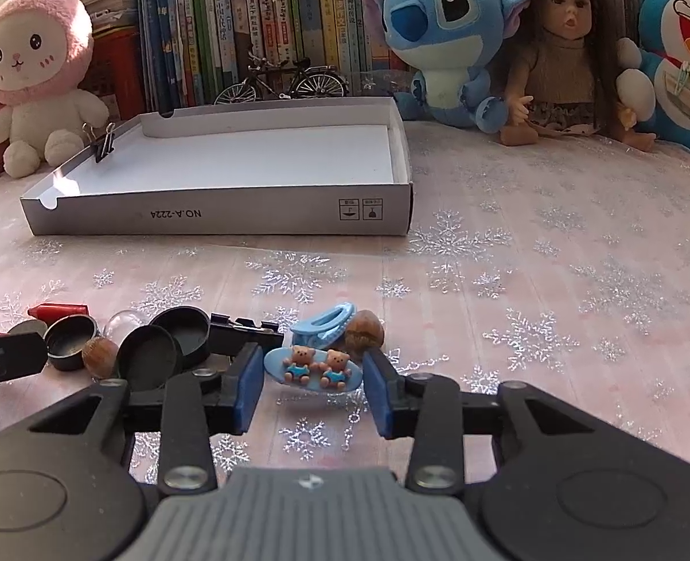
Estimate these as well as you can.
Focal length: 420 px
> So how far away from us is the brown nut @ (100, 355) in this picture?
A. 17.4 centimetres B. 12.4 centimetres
A
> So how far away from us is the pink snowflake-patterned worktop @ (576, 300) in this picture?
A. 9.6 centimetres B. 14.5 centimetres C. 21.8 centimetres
C
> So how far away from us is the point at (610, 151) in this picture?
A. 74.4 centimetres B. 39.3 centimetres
B
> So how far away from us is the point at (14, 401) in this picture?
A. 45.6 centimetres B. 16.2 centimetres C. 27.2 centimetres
B
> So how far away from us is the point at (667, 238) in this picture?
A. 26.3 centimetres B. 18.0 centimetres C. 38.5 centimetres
A
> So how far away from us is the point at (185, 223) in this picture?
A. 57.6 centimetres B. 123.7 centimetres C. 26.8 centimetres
C
